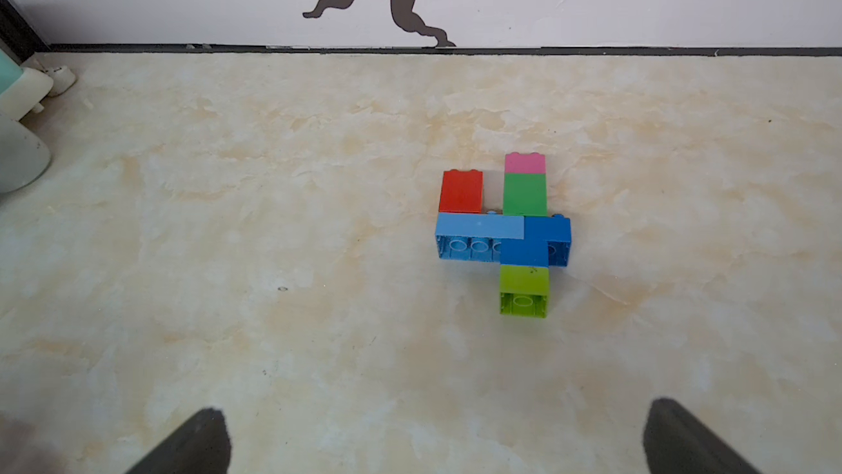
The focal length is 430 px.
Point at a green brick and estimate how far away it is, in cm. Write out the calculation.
Pixel: (523, 282)
Edge pixels: (500, 289), (548, 293)
Size in the image = sqrt((548 - 500)^2 + (293 - 289)^2) = 48 px
Real size ≈ 3.1 cm
Distance = focal length * real size / size in the image = 430 * 3.1 / 48 = 27.8 cm
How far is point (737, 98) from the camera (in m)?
0.406
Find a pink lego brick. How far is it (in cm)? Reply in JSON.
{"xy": [519, 164], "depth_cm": 34.7}
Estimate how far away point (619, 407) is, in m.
0.260
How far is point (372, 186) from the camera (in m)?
0.394
